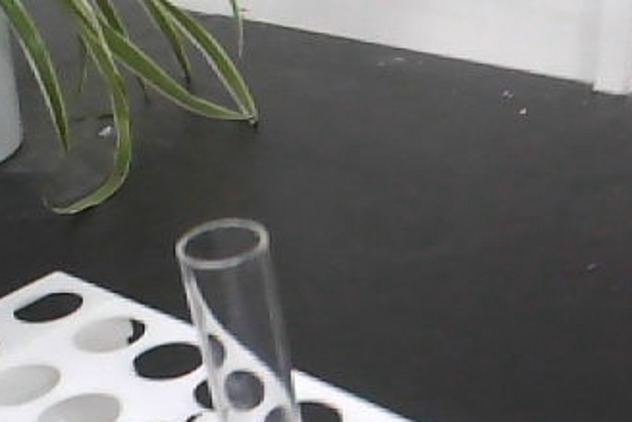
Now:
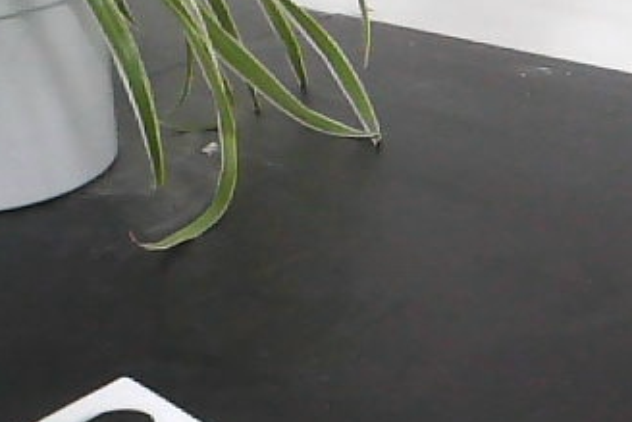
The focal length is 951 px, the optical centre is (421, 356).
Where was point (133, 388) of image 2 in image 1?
[64, 278]
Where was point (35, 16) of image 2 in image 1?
out of view
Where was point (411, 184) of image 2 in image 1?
[283, 155]
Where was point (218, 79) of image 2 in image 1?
[112, 70]
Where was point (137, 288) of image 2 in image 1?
[51, 245]
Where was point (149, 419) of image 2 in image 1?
[78, 296]
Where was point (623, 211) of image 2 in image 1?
[459, 170]
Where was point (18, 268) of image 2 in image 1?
out of view
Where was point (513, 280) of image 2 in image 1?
[368, 225]
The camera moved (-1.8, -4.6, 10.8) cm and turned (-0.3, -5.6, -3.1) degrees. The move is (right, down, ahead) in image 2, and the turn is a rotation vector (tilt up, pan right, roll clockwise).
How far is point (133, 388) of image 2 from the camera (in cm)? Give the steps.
In image 1: (64, 278)
Lens distortion: small
Without the rotation = (64, 278) rotated by (0.3, 5.6, 3.1) degrees = (171, 259)
Disparity in y = 259 − 388 = -129 px
Pixels from centre = 259 − 356 = -97 px
Depth = (focal length × move down − pixels from centre × move ahead) ÷ disparity = (951 × (-4.6) − (-97) × 10.8) ÷ (-129) = (-4374.6 − (-1047.6)) ÷ (-129) = -3327 ÷ (-129) = 25.8 cm
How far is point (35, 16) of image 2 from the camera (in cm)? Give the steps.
In image 1: out of view, so can't triangulate
Depth by eye ≈ 50.2 cm
